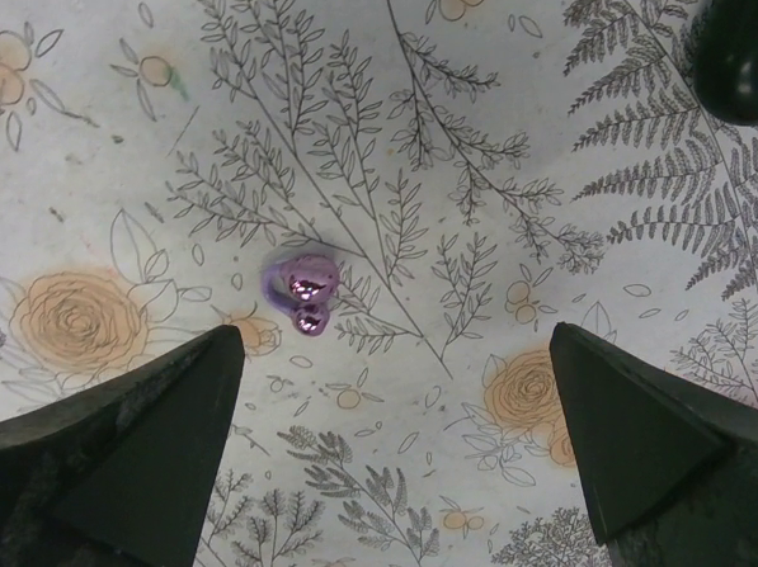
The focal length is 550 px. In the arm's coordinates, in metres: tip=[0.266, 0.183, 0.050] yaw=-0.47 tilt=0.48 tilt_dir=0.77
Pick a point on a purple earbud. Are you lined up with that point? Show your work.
Purple earbud: pixel (309, 272)
Spot straight below the gripper: (375, 266)
Offset right in the image ≈ -0.023 m
Offset up in the image ≈ 0.005 m
Image right, in the arm's axes = (cos(yaw), sin(yaw)) = (cos(-0.47), sin(-0.47)) = (0.892, -0.453)
Image up, in the arm's axes = (-sin(yaw), cos(yaw)) = (0.453, 0.892)
Move = offset right × image right + offset up × image up = -0.023 × (0.892, -0.453) + 0.005 × (0.453, 0.892) = (-0.018, 0.015) m
New position = tip + move = (0.266, 0.183) + (-0.018, 0.015) = (0.248, 0.198) m
Length of the move = √((-0.018)² + 0.015²) = 0.023 m
Lined up (within 0.02 m)? 0.023 ≥ 0.02, so no
